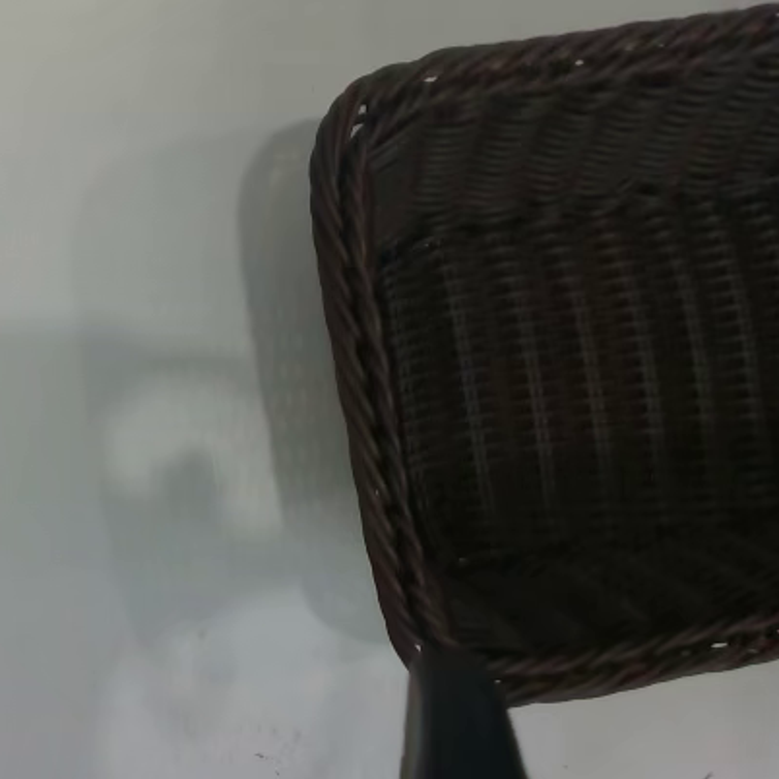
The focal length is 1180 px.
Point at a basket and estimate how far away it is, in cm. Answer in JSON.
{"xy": [599, 376], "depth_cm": 45.7}
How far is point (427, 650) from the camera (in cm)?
36.5
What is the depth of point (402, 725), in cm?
10.7
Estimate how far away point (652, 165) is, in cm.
43.0
